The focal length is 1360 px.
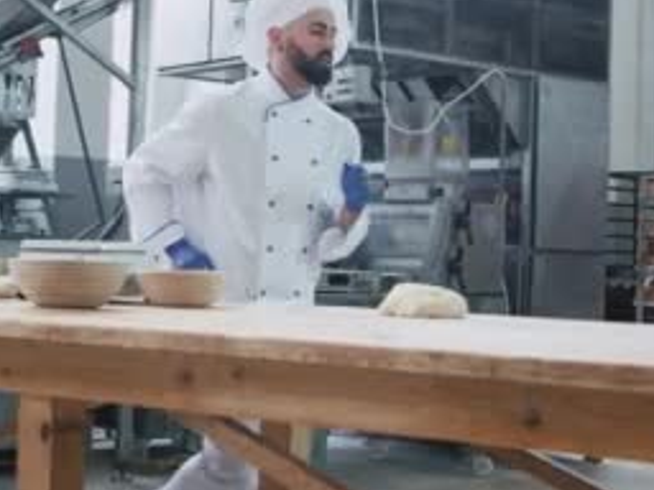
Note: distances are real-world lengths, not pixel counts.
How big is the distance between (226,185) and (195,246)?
154mm

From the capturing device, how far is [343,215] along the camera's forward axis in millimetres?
3198

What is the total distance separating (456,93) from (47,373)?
15.2ft

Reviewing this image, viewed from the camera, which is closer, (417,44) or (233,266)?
(233,266)

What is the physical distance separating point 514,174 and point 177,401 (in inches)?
189

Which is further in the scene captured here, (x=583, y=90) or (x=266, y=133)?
(x=583, y=90)

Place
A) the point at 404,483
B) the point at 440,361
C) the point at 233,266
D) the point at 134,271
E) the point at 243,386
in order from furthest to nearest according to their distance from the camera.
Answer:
the point at 404,483 → the point at 233,266 → the point at 134,271 → the point at 243,386 → the point at 440,361

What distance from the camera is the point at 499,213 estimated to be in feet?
20.3

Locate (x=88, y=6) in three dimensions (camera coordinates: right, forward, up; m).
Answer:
(-0.98, 5.58, 0.98)

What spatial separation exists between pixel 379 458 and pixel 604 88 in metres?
2.16

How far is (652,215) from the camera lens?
6311mm

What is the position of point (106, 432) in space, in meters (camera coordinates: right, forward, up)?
(-0.95, 5.86, -0.81)

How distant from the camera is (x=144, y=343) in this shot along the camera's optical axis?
5.12ft

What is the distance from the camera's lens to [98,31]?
7.31 metres

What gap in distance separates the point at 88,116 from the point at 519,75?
7.97ft

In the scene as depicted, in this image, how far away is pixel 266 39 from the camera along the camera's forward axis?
3.21 m

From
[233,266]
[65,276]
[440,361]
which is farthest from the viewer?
[233,266]

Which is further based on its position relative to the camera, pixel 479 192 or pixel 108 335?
pixel 479 192

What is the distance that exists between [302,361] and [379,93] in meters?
4.82

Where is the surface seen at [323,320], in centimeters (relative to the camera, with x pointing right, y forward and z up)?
(-1, 186, -10)

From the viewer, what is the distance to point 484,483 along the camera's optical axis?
529 centimetres

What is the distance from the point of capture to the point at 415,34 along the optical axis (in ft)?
19.2

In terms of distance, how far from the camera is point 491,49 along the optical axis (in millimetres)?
6148
